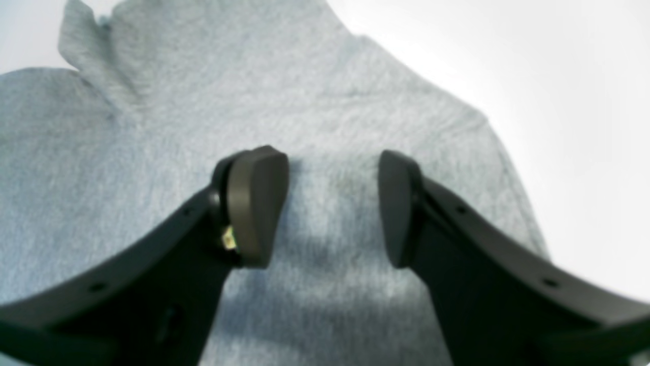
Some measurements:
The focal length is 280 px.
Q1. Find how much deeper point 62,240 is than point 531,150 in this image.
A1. 56 mm.

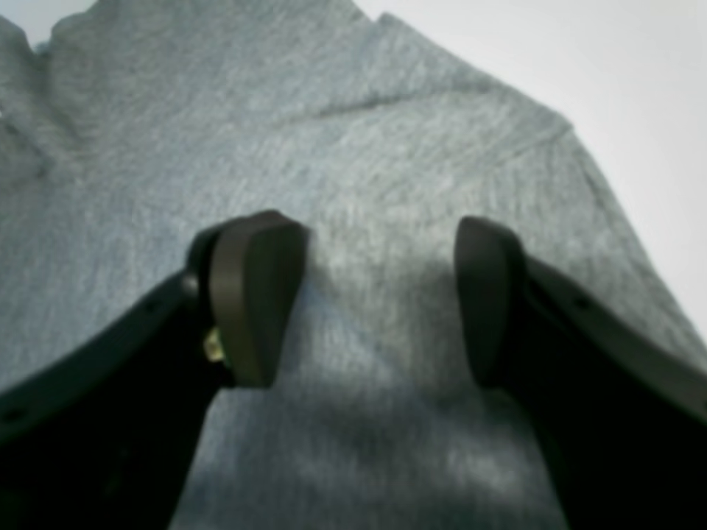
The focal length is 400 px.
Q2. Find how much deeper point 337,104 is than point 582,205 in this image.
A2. 36 mm.

